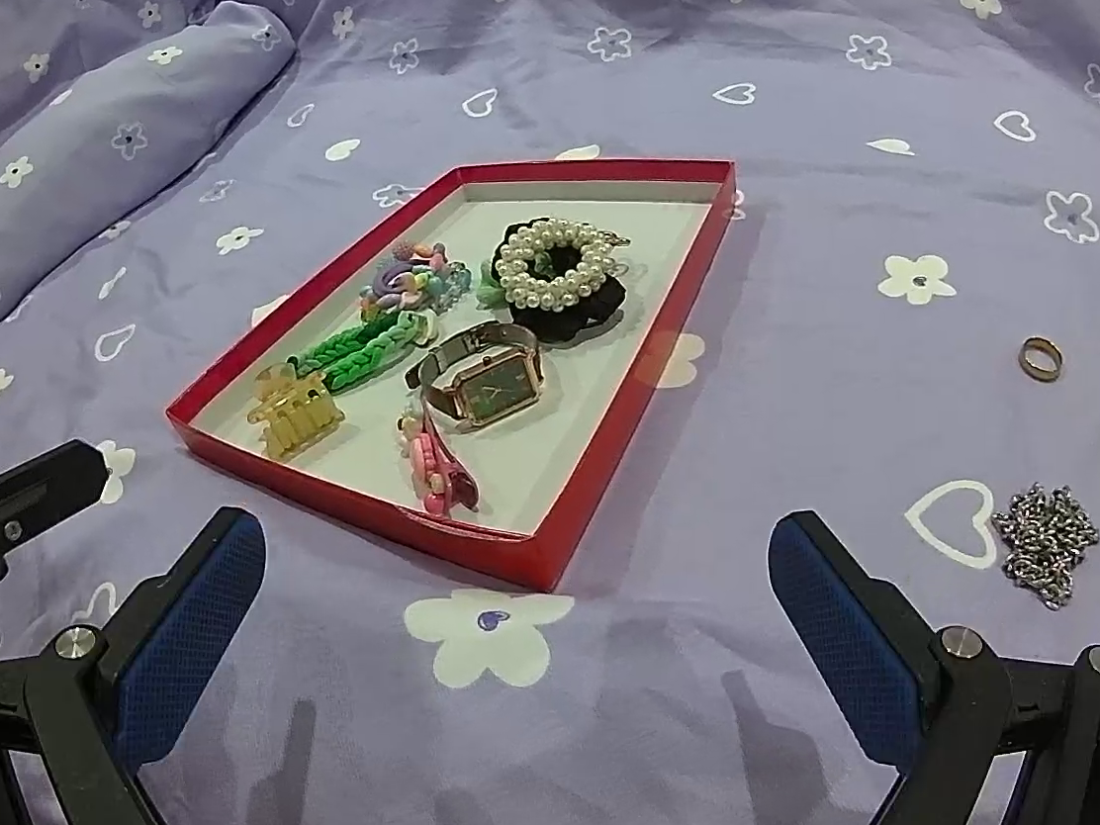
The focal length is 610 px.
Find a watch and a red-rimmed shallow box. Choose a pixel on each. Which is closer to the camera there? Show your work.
Watch: at (507, 383), depth ≈ 24.6 cm
Red-rimmed shallow box: at (546, 463), depth ≈ 22.2 cm
Compare the depths: 22.2 < 24.6
Answer: red-rimmed shallow box
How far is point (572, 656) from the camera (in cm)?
13.9
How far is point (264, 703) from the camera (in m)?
0.14
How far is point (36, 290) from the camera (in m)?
0.49
